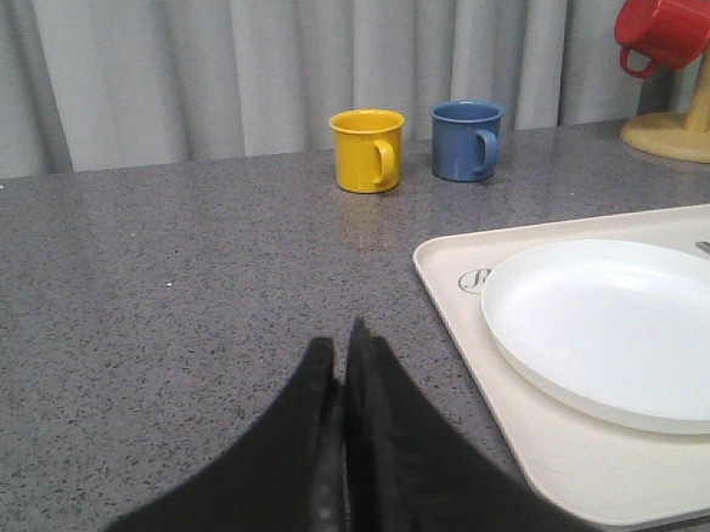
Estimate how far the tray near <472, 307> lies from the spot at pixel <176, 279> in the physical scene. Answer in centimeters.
It's about 23.2 centimeters.
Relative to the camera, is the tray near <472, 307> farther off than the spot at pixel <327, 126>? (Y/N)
N
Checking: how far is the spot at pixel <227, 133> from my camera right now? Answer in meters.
0.725 meters, roughly.
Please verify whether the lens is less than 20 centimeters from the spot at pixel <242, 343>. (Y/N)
N
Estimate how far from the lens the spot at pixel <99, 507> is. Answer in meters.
I'd estimate 0.294 meters.
